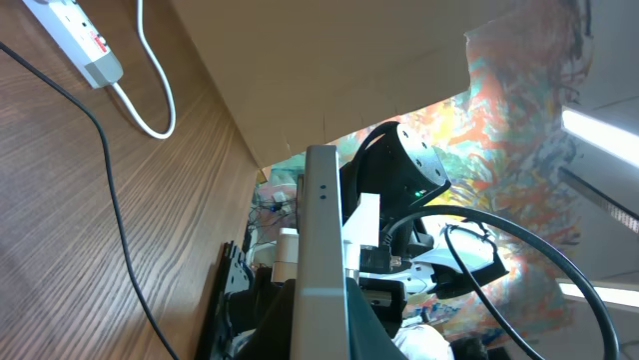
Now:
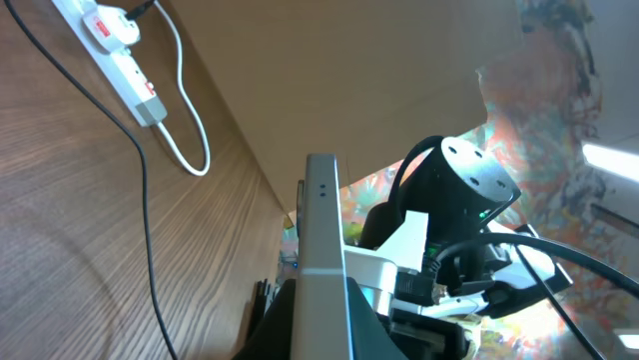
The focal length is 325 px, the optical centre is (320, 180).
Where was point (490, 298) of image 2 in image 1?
[438, 279]
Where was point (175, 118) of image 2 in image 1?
[134, 74]
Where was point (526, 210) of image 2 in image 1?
[499, 169]
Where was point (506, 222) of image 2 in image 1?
[478, 179]
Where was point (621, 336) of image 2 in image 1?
[560, 284]
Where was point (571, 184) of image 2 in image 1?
[545, 147]
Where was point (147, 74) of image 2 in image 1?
[97, 25]
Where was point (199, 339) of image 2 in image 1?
[159, 308]
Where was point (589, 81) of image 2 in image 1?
[582, 43]
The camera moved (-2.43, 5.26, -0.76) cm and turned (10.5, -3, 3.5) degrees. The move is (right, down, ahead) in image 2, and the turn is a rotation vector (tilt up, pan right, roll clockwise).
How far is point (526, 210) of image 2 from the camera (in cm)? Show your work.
In image 1: (499, 169)
Lens distortion: small
With the camera's turn undone = (499, 169) rotated by (-10.5, 3, -3.5) degrees = (524, 218)
Shift in y = 218 - 210 = 8 px, too small to triangulate
Depth: about 254.5 cm
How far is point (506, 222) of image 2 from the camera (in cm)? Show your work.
In image 1: (478, 179)
Lens distortion: small
With the camera's turn undone = (478, 179) rotated by (-10.5, 3, -3.5) degrees = (504, 229)
Shift in y = 229 - 222 = 7 px, too small to triangulate
Depth: about 257.8 cm
